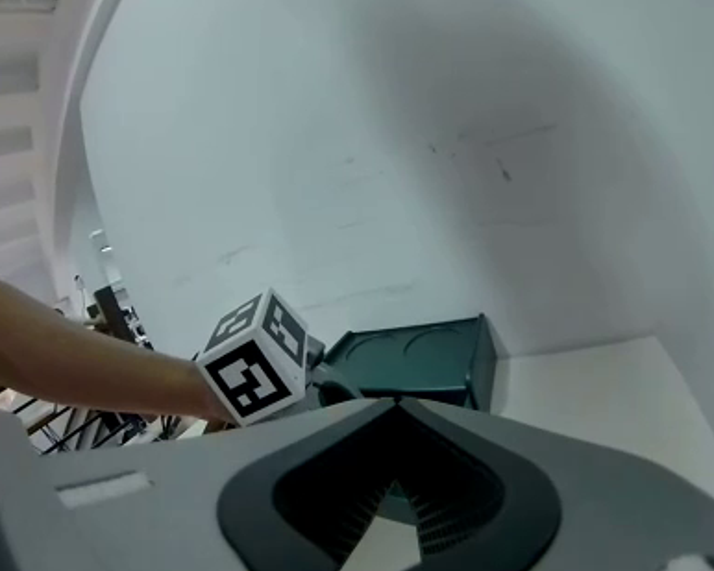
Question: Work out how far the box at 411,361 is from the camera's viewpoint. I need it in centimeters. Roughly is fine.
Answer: 35 cm

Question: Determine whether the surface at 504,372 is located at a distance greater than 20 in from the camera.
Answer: no

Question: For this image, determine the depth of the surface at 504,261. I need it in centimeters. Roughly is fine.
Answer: 33 cm

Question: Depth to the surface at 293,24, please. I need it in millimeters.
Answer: 345 mm

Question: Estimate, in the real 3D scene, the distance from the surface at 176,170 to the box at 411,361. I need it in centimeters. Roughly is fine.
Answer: 70 cm

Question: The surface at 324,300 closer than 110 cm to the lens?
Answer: yes

